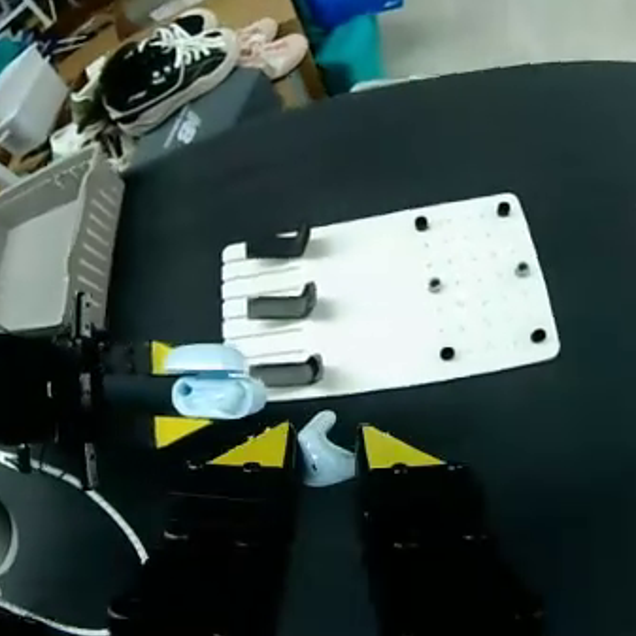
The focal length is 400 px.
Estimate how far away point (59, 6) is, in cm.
216.9
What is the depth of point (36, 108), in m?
1.23
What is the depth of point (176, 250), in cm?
43.0
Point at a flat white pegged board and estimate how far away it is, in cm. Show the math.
Position in the image: (433, 297)
Opposite edges: (367, 218), (400, 387)
Size in pixels = √((400 - 367)² + (387 - 218)²) = 172 px
Actual size ≈ 15.7 cm
Distance from the camera = focal length · actual size / size in pixels = 400 · 15.7 / 172 = 36.5 cm
